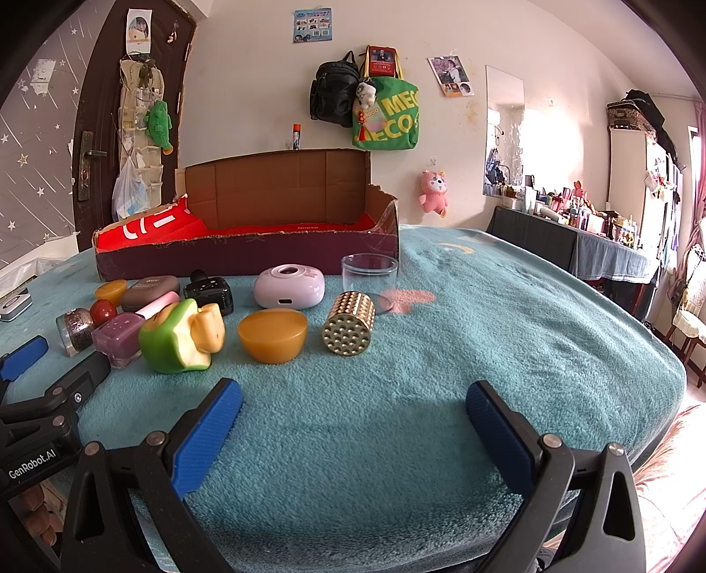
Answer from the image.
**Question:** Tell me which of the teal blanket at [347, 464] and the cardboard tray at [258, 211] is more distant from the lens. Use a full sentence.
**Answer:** Checking the teal blanket at [347, 464] against the cardboard tray at [258, 211], the farther from the camera turns out to be the cardboard tray.

